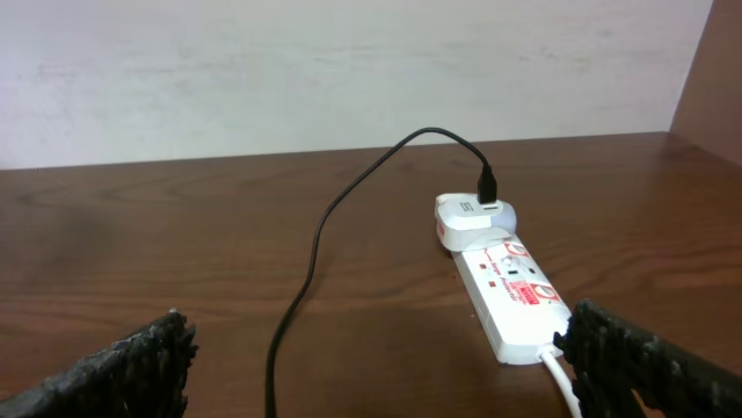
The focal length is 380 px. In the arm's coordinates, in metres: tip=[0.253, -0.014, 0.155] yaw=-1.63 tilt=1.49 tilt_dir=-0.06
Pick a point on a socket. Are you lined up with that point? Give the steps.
Socket: at (509, 289)
Where the gripper would land if it went straight down: below the image
Error right in the image: about 0.109 m
Error up in the image: about 0.166 m
Image right, in the arm's axes = (cos(yaw), sin(yaw)) = (cos(-1.63), sin(-1.63)) = (-0.059, -0.998)
Image up, in the arm's axes = (-sin(yaw), cos(yaw)) = (0.998, -0.059)
Move = error right * image right + error up * image up = 0.109 * (-0.059, -0.998) + 0.166 * (0.998, -0.059) = (0.159, -0.119) m
Goal = tip + move = (0.253, -0.014) + (0.159, -0.119) = (0.412, -0.133) m
Length of the move = sqrt(0.159^2 + (-0.119)^2) = 0.199 m
Lined up (within 0.02 m)? 0.199 >= 0.02, so no
